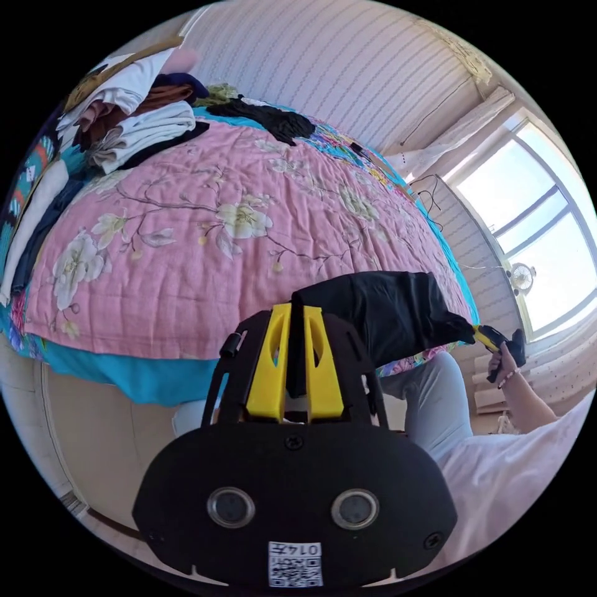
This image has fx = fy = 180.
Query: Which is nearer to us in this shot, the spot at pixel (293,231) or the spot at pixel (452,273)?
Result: The spot at pixel (293,231), by the look of it.
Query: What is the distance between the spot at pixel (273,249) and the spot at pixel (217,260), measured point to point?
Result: It comes to 89mm.
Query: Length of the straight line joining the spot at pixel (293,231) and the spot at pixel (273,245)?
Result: Looks like 58mm.
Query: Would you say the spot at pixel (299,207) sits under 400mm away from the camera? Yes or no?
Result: Yes.
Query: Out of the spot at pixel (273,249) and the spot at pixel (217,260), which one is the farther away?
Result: The spot at pixel (273,249) is further away.
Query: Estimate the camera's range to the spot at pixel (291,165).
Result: About 417mm from the camera.
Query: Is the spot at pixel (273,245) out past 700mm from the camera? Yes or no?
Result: No.
